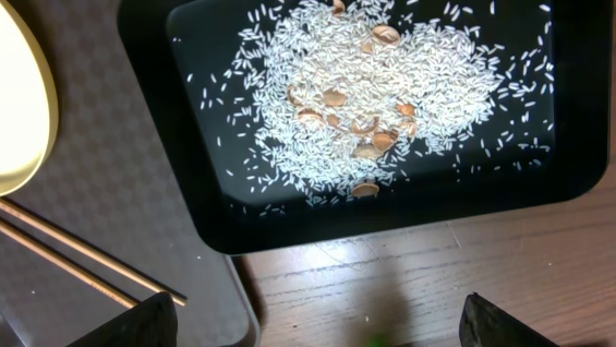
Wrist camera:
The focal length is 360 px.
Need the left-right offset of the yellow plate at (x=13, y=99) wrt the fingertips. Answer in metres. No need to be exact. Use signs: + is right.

-0.25

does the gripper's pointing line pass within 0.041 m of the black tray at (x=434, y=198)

Nope

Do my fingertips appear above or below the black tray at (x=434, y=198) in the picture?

Below

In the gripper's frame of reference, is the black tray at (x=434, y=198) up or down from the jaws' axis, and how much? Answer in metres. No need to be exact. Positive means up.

-0.04

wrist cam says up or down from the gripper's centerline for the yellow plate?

up

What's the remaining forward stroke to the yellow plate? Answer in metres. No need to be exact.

0.22

